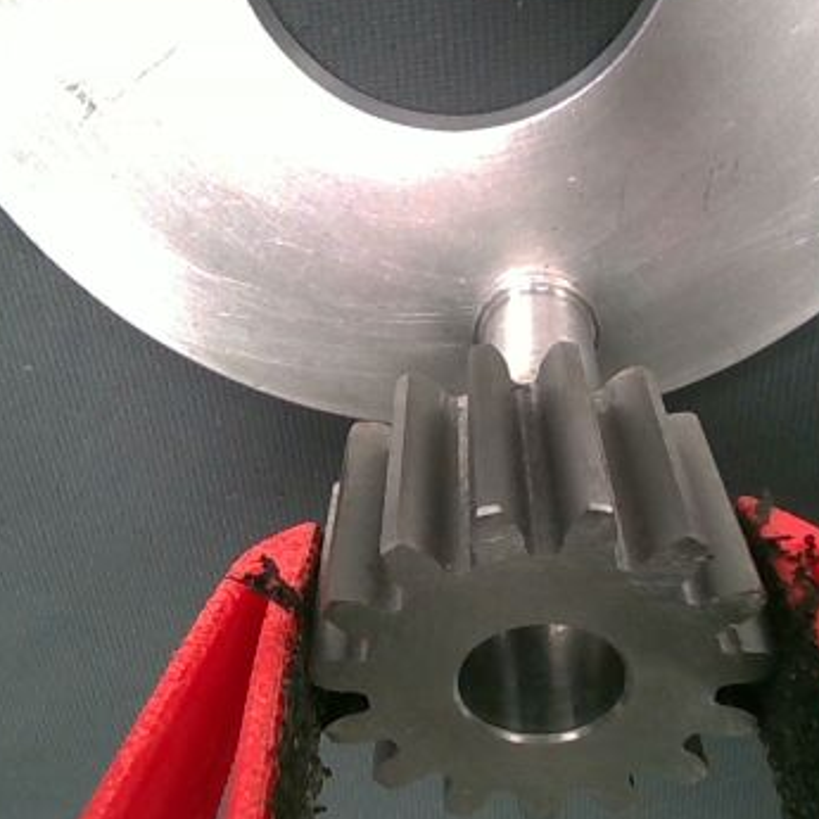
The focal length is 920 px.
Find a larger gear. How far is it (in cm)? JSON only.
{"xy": [542, 589], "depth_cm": 7.4}
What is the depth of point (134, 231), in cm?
11.8
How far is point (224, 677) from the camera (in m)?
0.073
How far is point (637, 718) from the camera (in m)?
0.082
